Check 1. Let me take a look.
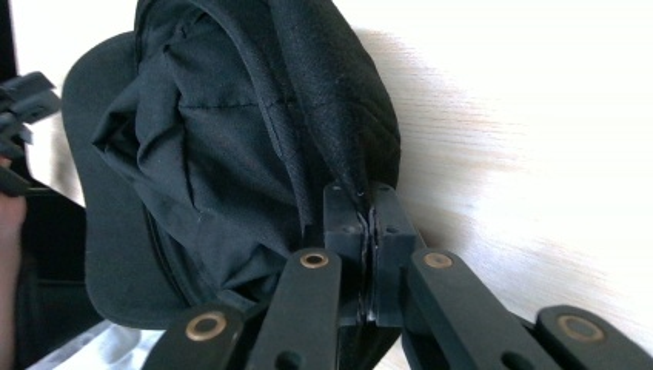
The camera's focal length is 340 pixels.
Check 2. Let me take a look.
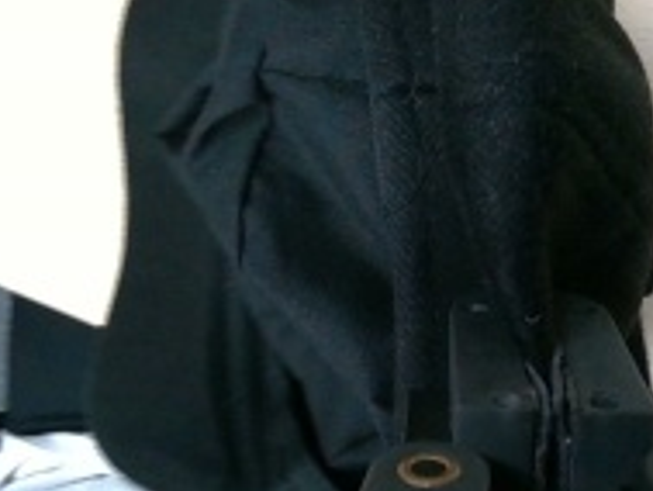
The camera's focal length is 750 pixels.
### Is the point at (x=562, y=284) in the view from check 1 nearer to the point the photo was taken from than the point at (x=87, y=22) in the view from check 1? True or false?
True

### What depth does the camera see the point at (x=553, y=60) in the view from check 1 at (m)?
0.138m

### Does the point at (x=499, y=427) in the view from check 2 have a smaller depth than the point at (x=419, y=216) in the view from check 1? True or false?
True

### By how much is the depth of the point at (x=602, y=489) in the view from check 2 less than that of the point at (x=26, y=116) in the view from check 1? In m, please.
0.277m

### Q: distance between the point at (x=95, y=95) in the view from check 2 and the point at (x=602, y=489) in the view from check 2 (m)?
0.353m

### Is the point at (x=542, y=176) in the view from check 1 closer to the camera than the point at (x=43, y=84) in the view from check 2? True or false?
True

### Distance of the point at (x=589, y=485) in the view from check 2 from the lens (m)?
0.076m

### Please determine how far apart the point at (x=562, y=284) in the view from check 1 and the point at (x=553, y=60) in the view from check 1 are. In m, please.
0.099m

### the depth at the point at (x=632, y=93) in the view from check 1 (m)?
0.127m

